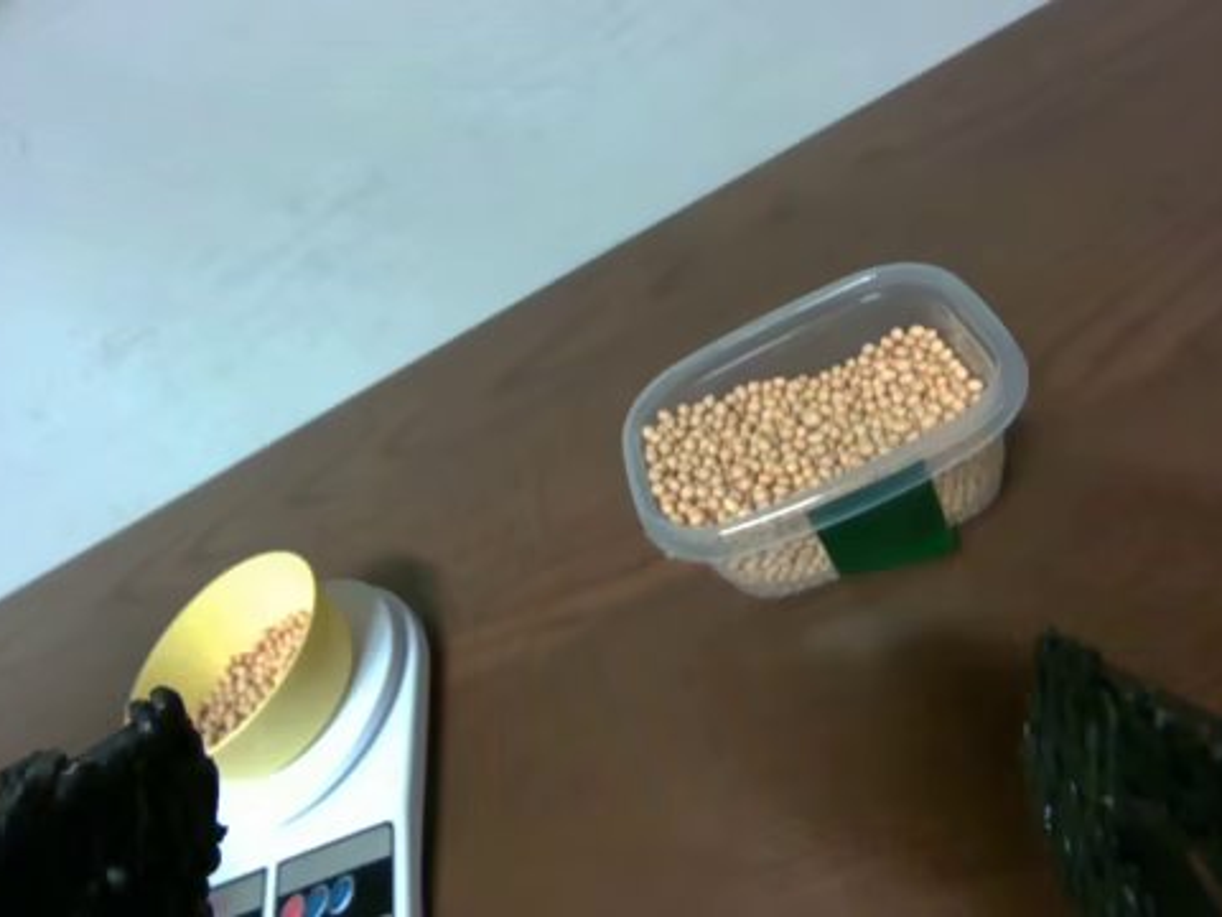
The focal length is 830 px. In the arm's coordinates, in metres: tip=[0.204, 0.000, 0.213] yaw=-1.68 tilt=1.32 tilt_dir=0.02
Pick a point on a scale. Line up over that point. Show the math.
Scale: pixel (322, 844)
Where the gripper would land: below the picture
Offset right in the picture: about -0.246 m
Offset up in the picture: about 0.122 m
Picture right, in the arm's axes = (cos(yaw), sin(yaw)) = (cos(-1.68), sin(-1.68)) = (-0.109, -0.994)
Picture up, in the arm's axes = (-sin(yaw), cos(yaw)) = (0.994, -0.109)
Move = offset right * picture right + offset up * picture up = -0.246 * (-0.109, -0.994) + 0.122 * (0.994, -0.109) = (0.148, 0.231) m
New position = tip + move = (0.204, 0.000) + (0.148, 0.231) = (0.352, 0.231) m
Distance to move = sqrt(0.148^2 + 0.231^2) = 0.274 m
Lined up before moving (within 0.02 m)? 0.274 >= 0.02, so no
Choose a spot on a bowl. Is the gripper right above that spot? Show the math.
Bowl: pixel (266, 589)
Where the gripper would land: below the picture
Offset right in the picture: about -0.280 m
Offset up in the picture: about 0.246 m
Picture right, in the arm's axes = (cos(yaw), sin(yaw)) = (cos(-1.68), sin(-1.68)) = (-0.109, -0.994)
Picture up, in the arm's axes = (-sin(yaw), cos(yaw)) = (0.994, -0.109)
Move = offset right * picture right + offset up * picture up = -0.280 * (-0.109, -0.994) + 0.246 * (0.994, -0.109) = (0.275, 0.252) m
New position = tip + move = (0.204, 0.000) + (0.275, 0.252) = (0.479, 0.252) m
Distance to move = sqrt(0.275^2 + 0.252^2) = 0.373 m
Lined up (within 0.02 m)? 0.373 >= 0.02, so no
